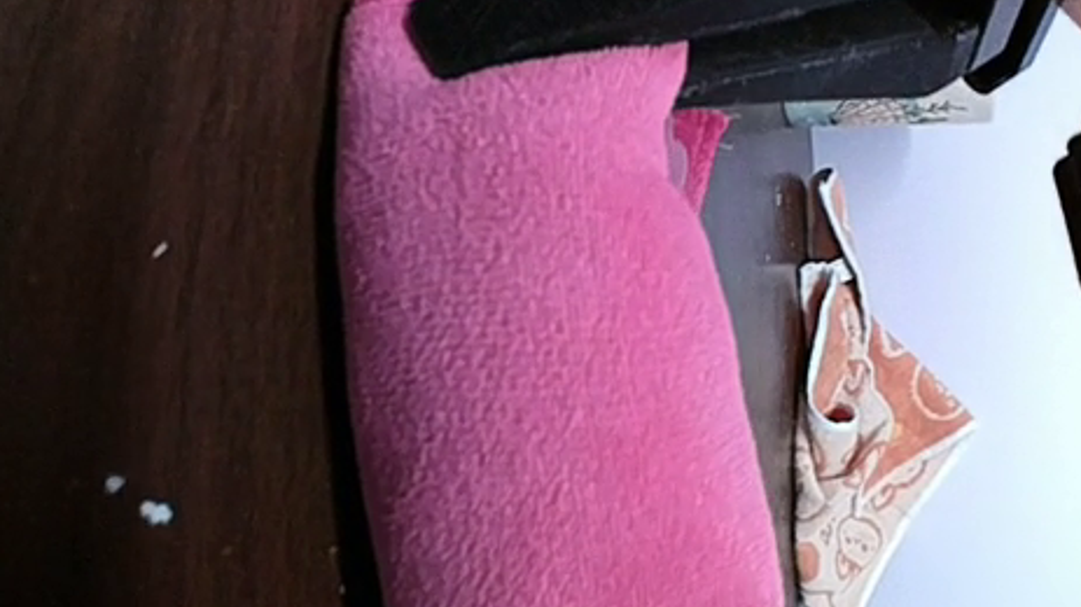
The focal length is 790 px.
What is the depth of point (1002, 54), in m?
0.13
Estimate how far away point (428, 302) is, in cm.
9.9
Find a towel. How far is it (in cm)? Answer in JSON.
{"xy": [575, 545], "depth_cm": 9.0}
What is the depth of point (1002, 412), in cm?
50.9
